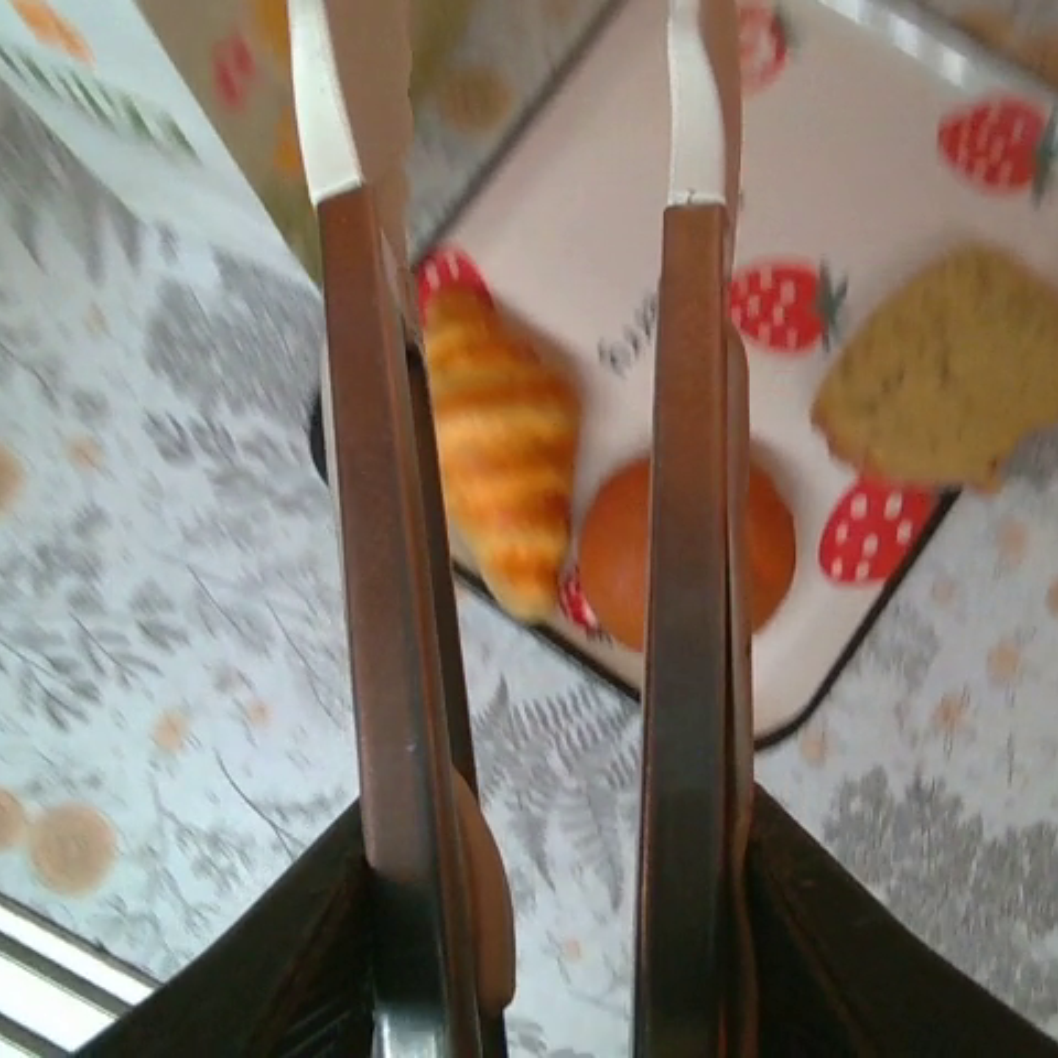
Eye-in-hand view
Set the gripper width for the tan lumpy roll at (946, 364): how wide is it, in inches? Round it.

3 inches or so.

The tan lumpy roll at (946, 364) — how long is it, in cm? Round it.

Looks like 12 centimetres.

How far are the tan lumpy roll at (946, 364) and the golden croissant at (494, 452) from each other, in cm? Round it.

roughly 20 centimetres

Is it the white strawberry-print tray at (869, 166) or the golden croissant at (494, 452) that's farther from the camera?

The white strawberry-print tray is further.

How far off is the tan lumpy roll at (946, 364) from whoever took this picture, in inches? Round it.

15 inches.

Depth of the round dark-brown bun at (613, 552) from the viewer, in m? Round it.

Around 0.35 metres.

